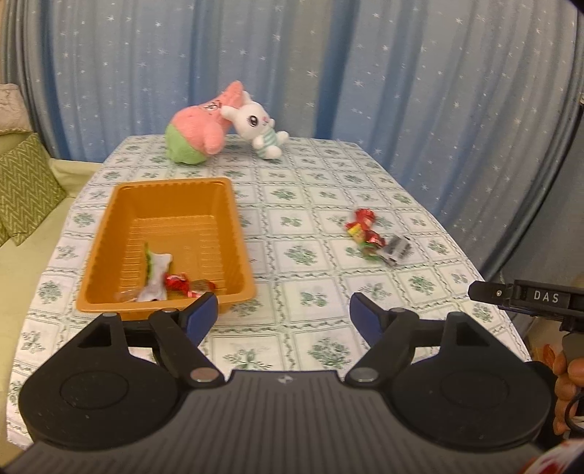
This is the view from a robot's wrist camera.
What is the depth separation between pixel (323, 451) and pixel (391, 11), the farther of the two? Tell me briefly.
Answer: Looks like 59 cm.
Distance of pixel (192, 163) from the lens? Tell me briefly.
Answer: I'd estimate 62 cm.
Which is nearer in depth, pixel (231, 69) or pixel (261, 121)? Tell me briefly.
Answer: Pixel (261, 121), it seems.
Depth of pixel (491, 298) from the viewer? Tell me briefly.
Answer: The camera is 18 cm from pixel (491, 298).
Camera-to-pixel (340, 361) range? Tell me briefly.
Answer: 30 cm.
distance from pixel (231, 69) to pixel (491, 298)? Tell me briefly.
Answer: The distance is about 95 cm.
